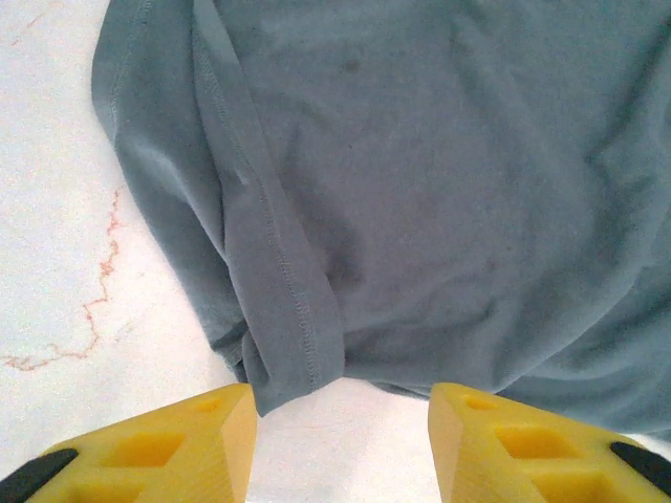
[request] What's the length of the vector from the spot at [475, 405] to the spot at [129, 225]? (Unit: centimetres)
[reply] Close to 19.2 cm.
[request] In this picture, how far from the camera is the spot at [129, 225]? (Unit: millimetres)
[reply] Close to 211 mm.
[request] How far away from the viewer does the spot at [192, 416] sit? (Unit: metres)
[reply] Around 0.075 m.
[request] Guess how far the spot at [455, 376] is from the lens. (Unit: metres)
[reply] It's about 0.232 m away.
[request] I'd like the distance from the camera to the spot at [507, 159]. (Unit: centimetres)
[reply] The depth is 25.7 cm.
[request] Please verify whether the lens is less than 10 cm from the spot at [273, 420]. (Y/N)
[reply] N
